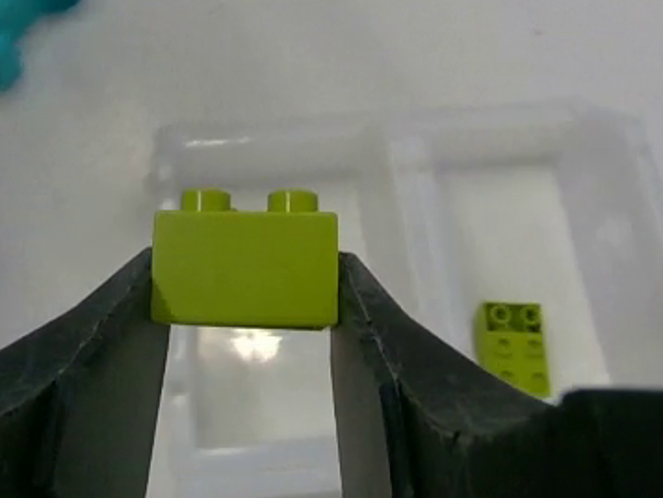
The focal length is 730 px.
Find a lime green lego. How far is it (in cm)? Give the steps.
Position in the image: (229, 268)
Endpoints: (153, 259), (337, 259)
Span in the image = 337 − 153 = 184 px
True span ≈ 3.1 cm
Depth = focal length × true span / span in the image = 730 × 3.1 / 184 = 12.3 cm
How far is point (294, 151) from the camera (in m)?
0.385
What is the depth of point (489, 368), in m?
0.361
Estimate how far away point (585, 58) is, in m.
0.468
